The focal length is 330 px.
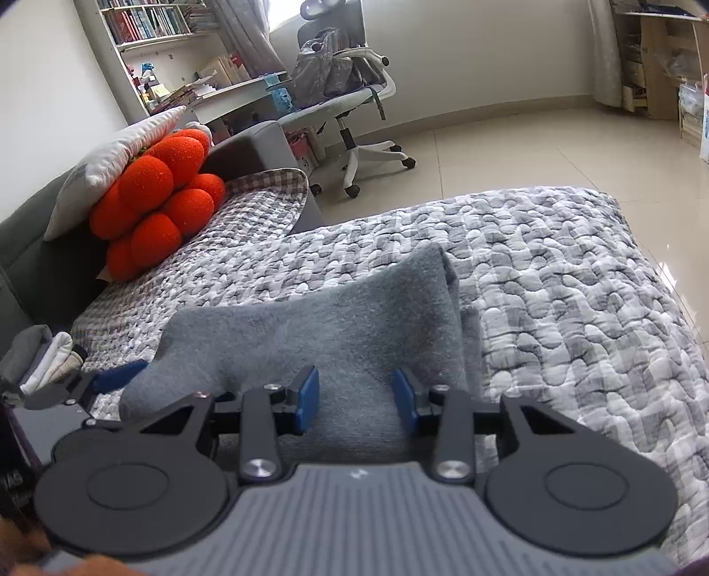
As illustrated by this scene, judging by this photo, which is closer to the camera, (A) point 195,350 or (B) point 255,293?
(A) point 195,350

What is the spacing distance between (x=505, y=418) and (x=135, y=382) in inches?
10.34

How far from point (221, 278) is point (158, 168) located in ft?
1.278

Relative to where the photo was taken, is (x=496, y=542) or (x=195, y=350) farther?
(x=195, y=350)

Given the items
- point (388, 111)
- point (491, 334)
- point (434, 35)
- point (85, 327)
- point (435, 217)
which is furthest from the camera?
point (388, 111)

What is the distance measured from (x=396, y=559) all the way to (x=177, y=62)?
235.1 cm

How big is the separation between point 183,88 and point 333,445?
156.0 cm

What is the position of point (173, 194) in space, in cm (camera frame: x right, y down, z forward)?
(-42.0, -23.0, 65.2)

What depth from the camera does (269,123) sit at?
81.8 centimetres

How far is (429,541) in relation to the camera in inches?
1.51

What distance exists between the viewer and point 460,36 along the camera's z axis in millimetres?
1548

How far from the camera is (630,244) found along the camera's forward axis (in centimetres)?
22.6

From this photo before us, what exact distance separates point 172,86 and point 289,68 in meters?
0.792

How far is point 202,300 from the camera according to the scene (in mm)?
382

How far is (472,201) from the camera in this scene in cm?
32.4

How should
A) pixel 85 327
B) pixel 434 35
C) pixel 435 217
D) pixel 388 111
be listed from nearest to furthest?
pixel 435 217
pixel 85 327
pixel 434 35
pixel 388 111

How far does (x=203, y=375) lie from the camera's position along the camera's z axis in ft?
0.695

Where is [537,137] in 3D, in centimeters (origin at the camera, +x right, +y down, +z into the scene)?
(96.6, -83.6, 141.6)

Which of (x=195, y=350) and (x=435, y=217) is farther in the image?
(x=435, y=217)

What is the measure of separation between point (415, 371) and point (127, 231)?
2.465ft

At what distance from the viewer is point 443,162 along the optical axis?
1.495 m

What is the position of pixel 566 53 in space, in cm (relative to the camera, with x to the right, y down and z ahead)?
(138.8, -158.6, 138.3)

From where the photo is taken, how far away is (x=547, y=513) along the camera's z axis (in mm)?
39
